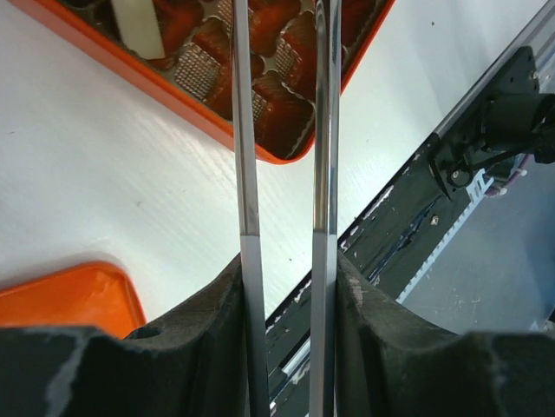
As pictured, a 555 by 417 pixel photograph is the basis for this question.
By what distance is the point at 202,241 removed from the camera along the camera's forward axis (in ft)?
0.92

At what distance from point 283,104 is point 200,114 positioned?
6.7cm

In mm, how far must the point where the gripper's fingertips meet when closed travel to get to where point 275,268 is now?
174

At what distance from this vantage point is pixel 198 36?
0.24 metres

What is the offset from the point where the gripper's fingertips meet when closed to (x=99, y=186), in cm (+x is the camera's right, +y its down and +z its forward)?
(-11.5, -3.3, 8.7)

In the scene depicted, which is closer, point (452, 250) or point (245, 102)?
point (245, 102)

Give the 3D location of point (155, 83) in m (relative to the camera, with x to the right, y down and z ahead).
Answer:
(-0.059, -0.061, 0.186)

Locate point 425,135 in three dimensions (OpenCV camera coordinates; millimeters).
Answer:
(152, -75, 377)

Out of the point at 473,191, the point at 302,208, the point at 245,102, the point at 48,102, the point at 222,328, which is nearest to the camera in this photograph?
the point at 222,328

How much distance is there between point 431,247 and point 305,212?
0.612ft

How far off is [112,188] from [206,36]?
0.371ft

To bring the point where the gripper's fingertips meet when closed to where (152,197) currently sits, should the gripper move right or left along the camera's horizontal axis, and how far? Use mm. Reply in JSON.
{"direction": "left", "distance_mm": 88}

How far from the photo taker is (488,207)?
0.47 metres

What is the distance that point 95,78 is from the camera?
22.1 centimetres

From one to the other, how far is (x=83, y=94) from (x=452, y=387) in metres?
0.24

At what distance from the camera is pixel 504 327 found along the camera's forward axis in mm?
575

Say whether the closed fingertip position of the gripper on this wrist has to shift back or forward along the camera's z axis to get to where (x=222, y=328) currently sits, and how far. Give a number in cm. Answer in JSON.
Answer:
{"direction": "back", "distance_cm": 6.5}

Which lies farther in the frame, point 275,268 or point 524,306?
point 524,306

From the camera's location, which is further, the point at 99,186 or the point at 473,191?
the point at 473,191

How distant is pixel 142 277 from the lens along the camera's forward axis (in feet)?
0.86

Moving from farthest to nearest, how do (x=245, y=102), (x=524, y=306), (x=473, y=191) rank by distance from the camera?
(x=524, y=306) > (x=473, y=191) > (x=245, y=102)

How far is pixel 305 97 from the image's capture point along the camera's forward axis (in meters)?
0.25

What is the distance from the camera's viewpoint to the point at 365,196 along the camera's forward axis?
354 mm

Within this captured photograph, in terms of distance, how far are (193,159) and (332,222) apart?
0.580 feet

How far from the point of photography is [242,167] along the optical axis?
0.11m

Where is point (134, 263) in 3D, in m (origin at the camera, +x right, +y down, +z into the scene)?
(-0.096, 0.037, 0.258)

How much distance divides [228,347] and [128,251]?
184 millimetres
